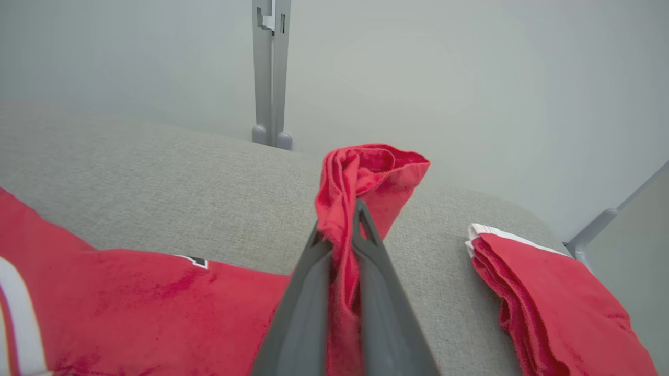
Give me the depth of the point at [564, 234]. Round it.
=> 78 centimeters.
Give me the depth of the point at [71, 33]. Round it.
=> 60 centimeters.
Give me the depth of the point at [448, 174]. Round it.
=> 70 centimeters.
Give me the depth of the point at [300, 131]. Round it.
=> 68 centimeters.
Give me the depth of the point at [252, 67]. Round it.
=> 60 centimeters.
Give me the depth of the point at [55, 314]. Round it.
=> 15 centimeters.
